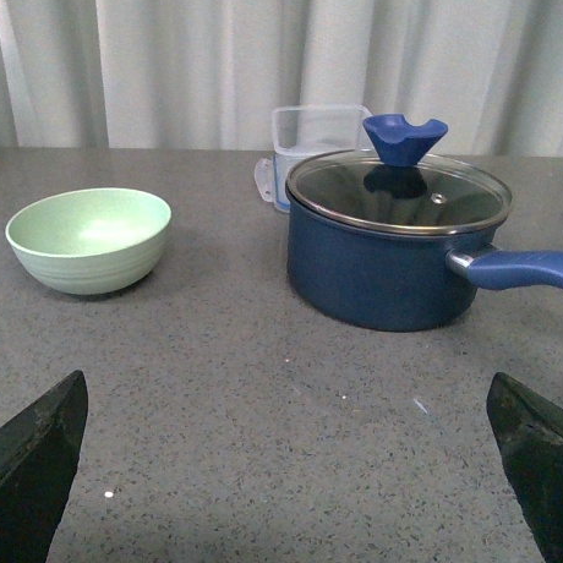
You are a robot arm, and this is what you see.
(1) What forward advance puts the fingertips level with the green bowl near x=88, y=238?
1. 18 centimeters
2. 35 centimeters
Solution: 2.
(2) How far away from the fingertips is the long handle near x=542, y=273?
1. 15 centimeters
2. 9 centimeters
3. 6 centimeters
4. 24 centimeters
Solution: 4.
(3) How far to the left or right of where the gripper is pointing is the green bowl near x=88, y=238?
1. right: 15 centimeters
2. left: 15 centimeters
Solution: 2.
